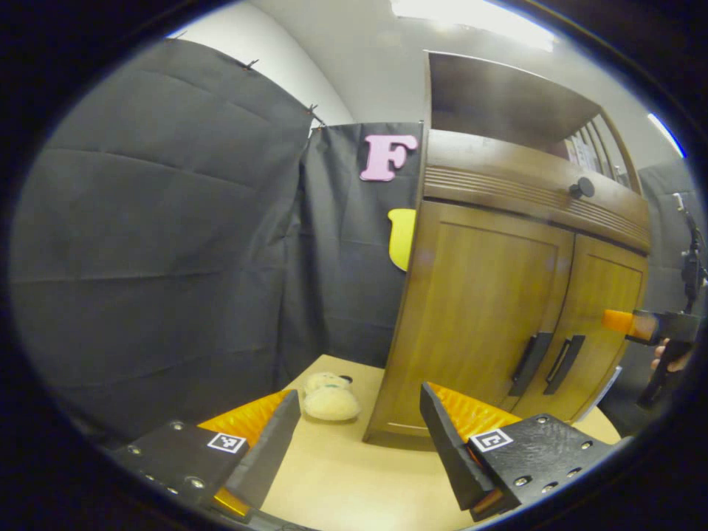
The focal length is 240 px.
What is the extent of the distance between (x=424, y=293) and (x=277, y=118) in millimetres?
1359

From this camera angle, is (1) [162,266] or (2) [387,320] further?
(2) [387,320]

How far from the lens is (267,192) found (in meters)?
1.083

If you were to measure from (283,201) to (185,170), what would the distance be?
1.932 feet

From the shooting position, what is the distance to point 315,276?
120.5 cm

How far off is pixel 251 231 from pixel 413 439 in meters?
1.112

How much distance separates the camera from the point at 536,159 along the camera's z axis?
306 millimetres

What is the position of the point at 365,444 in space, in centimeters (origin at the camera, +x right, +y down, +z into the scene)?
(3.3, 54.5, 46.1)

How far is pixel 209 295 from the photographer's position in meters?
0.817

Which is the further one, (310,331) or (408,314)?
(310,331)

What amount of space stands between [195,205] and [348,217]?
758mm

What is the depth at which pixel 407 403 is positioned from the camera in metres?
0.412

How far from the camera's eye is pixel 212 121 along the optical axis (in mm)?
709

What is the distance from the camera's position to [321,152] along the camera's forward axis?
134.1 cm

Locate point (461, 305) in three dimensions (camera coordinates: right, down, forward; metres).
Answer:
(0.187, 0.078, 0.376)

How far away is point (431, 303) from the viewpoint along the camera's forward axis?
0.391 meters

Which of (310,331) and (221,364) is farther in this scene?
(310,331)
